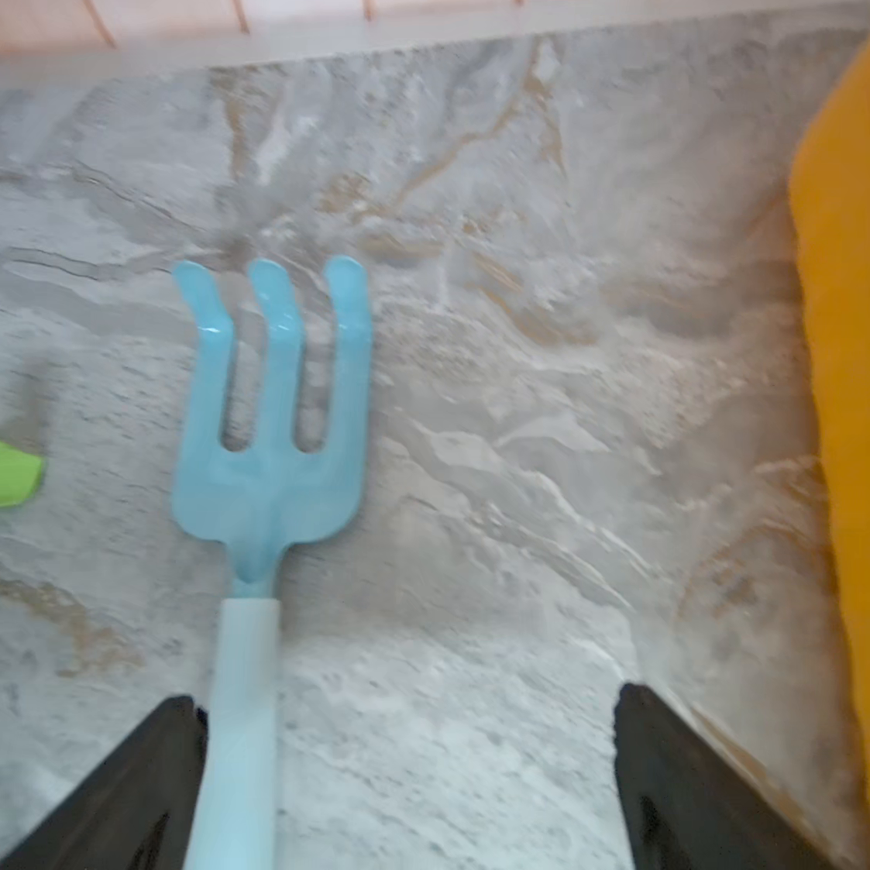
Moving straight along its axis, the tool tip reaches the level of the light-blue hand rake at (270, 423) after 9.9 cm.
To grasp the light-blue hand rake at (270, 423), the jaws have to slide left.
